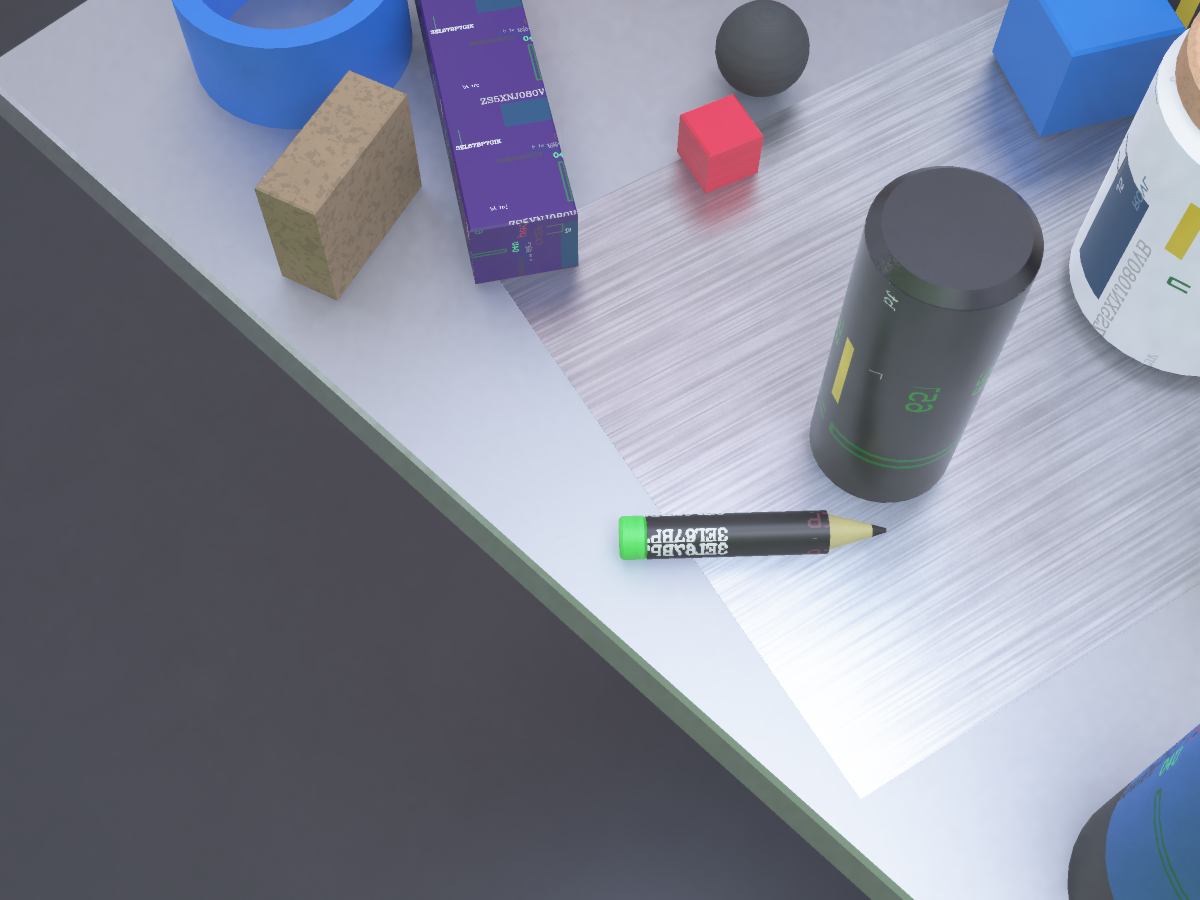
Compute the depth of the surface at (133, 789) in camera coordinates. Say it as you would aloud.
One hundred thirty-nine centimetres
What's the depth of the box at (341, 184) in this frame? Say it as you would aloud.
Fifty-four centimetres
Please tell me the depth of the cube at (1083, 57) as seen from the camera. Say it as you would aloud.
Fifty-eight centimetres
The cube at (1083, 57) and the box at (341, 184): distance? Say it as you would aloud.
Thirty centimetres
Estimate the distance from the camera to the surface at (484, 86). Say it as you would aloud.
Fifty-eight centimetres
